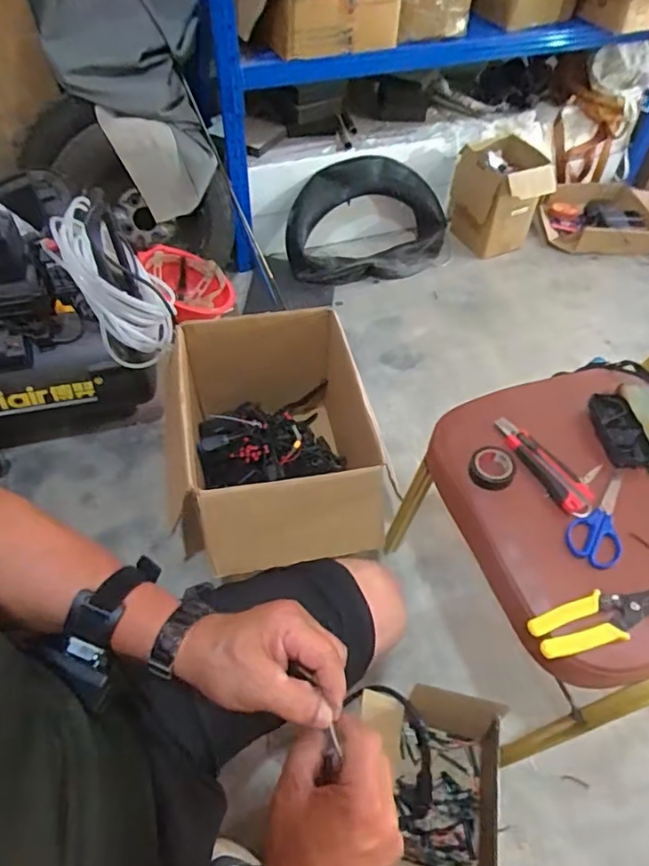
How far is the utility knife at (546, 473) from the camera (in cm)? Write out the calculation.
Edges: (496, 420), (589, 513)
True size parallel to the image plane ≈ 16.4 cm
Apparent size = √((589 - 496)² + (513 - 420)²) = 132 px
Focal length ≈ 550 px
Distance = focal length · true size / apparent size = 550 · 16.4 / 132 = 68.3 cm
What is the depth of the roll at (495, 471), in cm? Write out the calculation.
Edges: (467, 468), (516, 468)
True size parallel to the image plane ≈ 6.0 cm
Apparent size = 516 - 467 = 49 px
Distance = focal length · true size / apparent size = 550 · 6.0 / 49 = 67.3 cm
